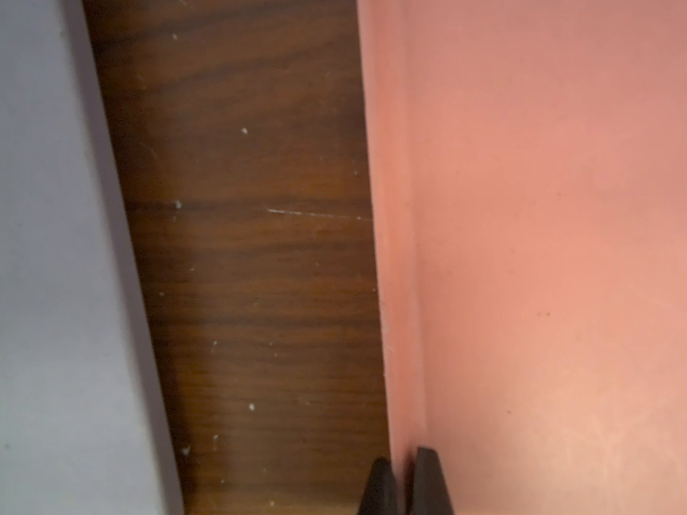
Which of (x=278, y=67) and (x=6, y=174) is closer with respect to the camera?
(x=278, y=67)

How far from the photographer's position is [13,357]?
0.405ft

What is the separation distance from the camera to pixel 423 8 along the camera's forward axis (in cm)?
8.4

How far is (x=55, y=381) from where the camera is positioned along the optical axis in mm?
120

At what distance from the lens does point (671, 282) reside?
7.4 centimetres

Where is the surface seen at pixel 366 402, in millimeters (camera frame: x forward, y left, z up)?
(98, -8, -42)

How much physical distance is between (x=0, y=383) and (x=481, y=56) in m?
0.18

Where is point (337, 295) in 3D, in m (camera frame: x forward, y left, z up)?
(0.097, 0.001, -0.011)

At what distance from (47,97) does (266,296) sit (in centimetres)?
8.6

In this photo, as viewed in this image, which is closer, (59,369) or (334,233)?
(334,233)

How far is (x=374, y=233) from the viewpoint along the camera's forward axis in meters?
0.09

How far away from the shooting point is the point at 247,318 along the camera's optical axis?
4.14 inches

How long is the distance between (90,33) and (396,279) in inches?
4.38

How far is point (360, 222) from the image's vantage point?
0.09 meters

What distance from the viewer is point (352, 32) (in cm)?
9.0

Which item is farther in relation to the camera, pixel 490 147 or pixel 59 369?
pixel 59 369

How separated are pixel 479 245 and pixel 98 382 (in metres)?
0.13

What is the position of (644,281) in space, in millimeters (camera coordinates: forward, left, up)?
(76, -79, -6)

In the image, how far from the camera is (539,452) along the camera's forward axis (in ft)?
0.28

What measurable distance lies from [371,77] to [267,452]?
112 millimetres
